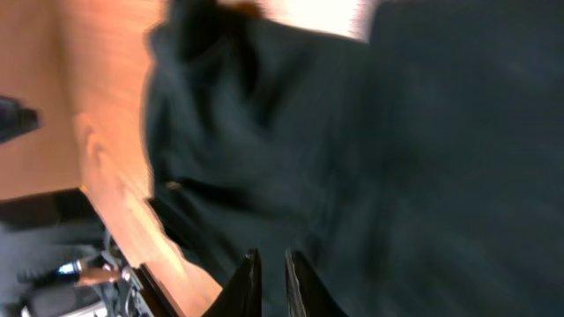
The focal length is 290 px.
> How do I get my jaws over to the black cloth at (359, 153)? Need all three directions.
4.0cm right, 1.2cm up and 6.2cm forward, gripper frame.
